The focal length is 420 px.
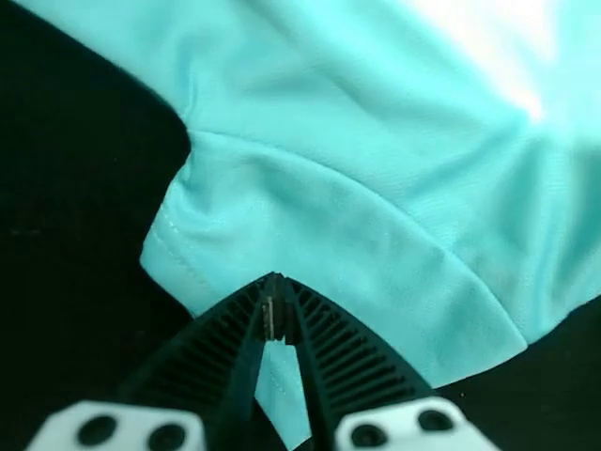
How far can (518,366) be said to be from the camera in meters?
0.177

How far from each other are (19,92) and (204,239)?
0.242 ft

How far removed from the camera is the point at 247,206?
0.485 ft

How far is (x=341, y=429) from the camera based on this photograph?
76mm

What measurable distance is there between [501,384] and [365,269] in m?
0.083

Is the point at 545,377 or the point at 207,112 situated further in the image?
the point at 545,377

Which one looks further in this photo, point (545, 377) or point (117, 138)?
point (545, 377)

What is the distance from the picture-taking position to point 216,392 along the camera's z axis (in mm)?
86

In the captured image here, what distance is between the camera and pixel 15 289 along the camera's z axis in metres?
0.156

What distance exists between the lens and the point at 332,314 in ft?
0.367

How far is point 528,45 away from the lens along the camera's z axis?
14.1 centimetres

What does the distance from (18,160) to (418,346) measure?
0.155 metres

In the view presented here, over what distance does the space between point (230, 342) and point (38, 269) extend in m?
0.097

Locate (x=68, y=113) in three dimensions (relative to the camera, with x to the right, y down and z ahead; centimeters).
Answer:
(-7.9, -3.6, 13.7)

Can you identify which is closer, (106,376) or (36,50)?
(36,50)

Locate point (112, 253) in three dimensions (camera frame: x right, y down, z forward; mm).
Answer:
(-72, 10, 153)

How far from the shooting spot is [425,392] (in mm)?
86
